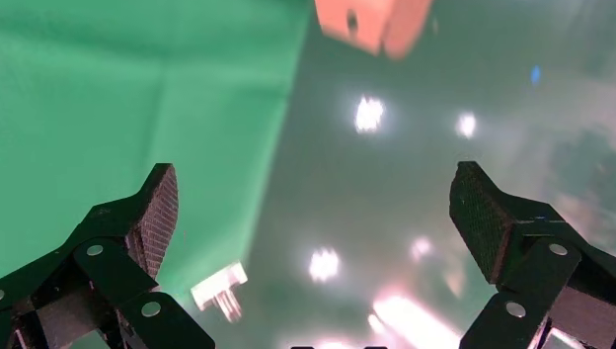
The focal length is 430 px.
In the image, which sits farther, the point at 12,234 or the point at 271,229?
the point at 271,229

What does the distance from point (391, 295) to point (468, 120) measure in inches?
13.62

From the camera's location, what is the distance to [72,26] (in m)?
0.35

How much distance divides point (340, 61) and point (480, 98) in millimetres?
338

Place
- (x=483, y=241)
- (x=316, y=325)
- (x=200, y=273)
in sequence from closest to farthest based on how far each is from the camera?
(x=483, y=241)
(x=200, y=273)
(x=316, y=325)

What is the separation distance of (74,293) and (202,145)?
0.38 m

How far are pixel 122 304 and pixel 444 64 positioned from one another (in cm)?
65.5

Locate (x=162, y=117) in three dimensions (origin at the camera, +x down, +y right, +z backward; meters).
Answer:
(-0.058, -0.146, -0.424)

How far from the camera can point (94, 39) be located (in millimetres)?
359

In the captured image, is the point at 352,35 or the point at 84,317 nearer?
the point at 84,317

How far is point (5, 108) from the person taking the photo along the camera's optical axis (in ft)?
1.11

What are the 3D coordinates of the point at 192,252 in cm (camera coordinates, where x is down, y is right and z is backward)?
(9.2, -13.7, -50.8)

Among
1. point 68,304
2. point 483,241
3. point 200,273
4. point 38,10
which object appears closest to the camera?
point 68,304

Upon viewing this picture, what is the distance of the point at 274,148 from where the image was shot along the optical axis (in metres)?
0.52

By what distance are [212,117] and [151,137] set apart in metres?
0.07

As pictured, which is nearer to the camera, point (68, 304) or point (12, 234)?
point (68, 304)

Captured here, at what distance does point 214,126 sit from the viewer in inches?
18.24

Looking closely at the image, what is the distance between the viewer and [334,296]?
70.9 cm

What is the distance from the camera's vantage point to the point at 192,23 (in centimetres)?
40.6

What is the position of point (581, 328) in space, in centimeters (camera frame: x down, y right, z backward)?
(3.6, 6.4, -10.4)

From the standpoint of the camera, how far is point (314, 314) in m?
0.69

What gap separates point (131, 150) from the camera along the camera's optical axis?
418mm

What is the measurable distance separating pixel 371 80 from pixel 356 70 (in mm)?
33
